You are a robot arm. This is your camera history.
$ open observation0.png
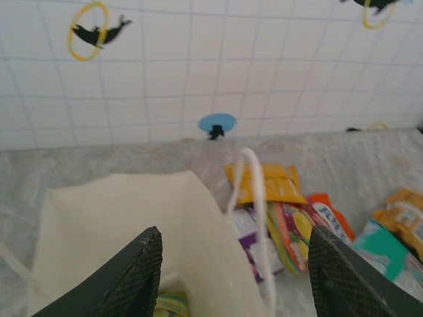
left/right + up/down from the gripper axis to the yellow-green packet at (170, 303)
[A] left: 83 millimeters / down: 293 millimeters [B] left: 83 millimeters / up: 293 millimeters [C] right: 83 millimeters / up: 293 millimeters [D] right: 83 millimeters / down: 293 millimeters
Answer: [A] left: 83 millimeters / down: 293 millimeters
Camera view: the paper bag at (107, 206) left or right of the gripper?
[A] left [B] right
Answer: [A] left
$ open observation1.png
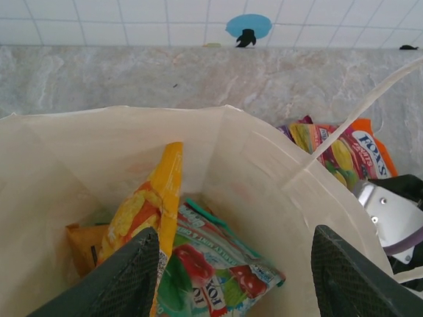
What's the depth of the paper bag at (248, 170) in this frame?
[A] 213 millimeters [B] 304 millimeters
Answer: [A] 213 millimeters
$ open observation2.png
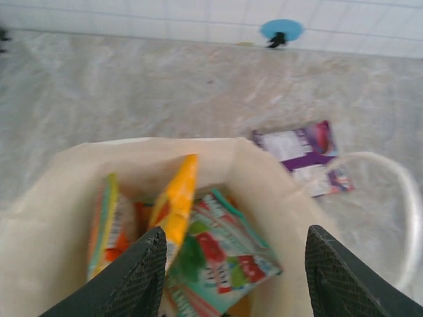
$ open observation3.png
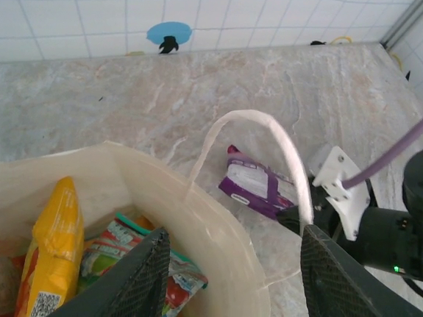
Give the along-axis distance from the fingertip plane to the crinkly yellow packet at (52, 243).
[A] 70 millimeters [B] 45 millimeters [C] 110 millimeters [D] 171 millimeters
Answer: [A] 70 millimeters
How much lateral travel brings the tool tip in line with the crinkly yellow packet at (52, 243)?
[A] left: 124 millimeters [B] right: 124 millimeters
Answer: [A] left: 124 millimeters
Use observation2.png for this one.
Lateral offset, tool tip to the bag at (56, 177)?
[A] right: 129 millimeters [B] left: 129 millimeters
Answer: [B] left: 129 millimeters
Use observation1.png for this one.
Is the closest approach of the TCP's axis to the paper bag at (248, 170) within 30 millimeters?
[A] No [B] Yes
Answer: [A] No
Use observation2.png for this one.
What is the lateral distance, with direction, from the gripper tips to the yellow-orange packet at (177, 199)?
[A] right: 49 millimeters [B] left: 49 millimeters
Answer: [B] left: 49 millimeters
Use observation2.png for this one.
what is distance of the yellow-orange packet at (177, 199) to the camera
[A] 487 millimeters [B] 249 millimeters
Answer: [B] 249 millimeters
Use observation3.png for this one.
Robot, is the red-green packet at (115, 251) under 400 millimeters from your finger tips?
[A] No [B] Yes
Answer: [B] Yes
